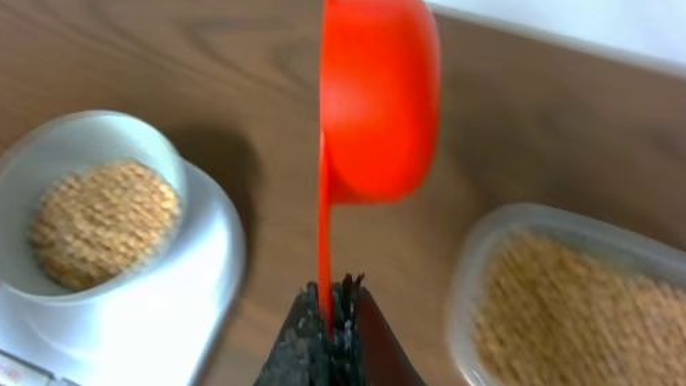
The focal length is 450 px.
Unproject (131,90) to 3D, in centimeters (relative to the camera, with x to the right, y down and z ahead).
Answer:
(-19.1, -9.3, 39.0)

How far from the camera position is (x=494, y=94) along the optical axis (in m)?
0.393

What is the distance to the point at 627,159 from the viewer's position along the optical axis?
369 mm

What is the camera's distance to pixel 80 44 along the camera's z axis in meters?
0.409

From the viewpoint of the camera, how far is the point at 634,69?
1.331ft

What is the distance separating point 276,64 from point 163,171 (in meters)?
0.163

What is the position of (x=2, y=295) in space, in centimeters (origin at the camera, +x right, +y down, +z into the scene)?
(-23.1, 7.0, 29.4)

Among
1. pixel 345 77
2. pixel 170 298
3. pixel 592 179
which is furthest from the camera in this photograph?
pixel 592 179

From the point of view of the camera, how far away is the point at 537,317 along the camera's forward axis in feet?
0.875

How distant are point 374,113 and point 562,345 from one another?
231 millimetres

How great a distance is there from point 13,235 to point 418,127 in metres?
0.281

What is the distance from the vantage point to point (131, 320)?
27.7 cm

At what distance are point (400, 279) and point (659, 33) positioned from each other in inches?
12.06

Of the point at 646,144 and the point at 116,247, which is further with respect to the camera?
the point at 646,144

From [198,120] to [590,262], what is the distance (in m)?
0.310

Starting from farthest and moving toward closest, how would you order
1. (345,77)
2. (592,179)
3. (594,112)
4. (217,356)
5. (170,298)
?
(594,112) → (592,179) → (217,356) → (170,298) → (345,77)

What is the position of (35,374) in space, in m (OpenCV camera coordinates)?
(-0.195, 0.115, 0.278)

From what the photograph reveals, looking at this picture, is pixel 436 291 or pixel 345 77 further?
pixel 436 291

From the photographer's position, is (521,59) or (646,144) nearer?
(646,144)

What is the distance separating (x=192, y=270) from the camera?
28.9 centimetres

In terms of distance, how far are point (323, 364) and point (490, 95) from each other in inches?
14.33

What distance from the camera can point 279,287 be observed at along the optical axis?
32.4 cm

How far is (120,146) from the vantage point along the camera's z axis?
29.7 cm
